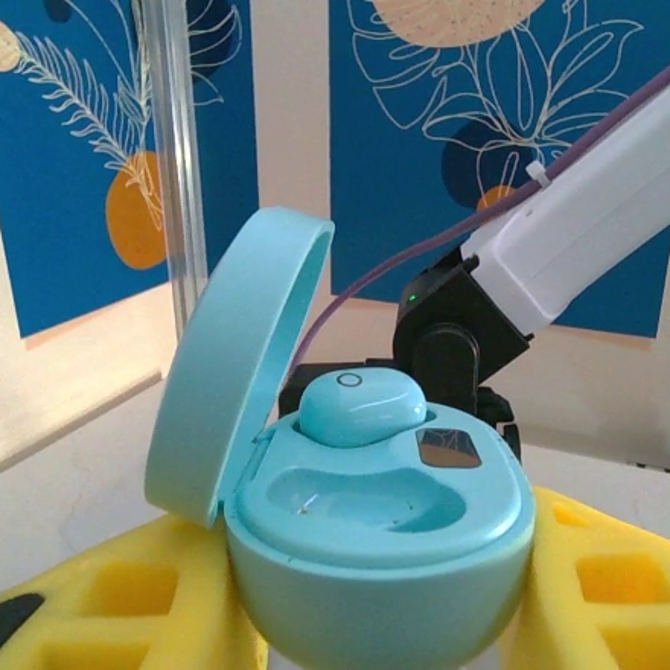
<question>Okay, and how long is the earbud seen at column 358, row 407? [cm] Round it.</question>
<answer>2cm or so.</answer>
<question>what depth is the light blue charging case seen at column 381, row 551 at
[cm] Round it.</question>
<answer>Maybe 7cm.</answer>
